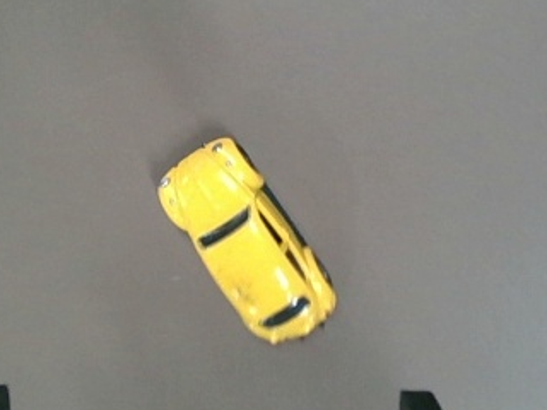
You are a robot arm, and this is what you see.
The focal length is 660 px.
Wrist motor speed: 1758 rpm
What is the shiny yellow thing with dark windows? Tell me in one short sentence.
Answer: It is a toy car.
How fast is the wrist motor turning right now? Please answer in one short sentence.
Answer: The wrist motor is turning at 1758 rpm.
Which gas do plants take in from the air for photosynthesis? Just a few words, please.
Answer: Carbon dioxide
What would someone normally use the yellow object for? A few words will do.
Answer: Playing with, or collecting
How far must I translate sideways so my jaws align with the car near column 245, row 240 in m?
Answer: Right by 0.008 m.
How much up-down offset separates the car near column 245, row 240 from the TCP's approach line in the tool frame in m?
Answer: Up by 0.009 m.
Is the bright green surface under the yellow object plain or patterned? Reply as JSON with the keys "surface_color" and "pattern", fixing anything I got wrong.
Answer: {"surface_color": "grey", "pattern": "plain"}
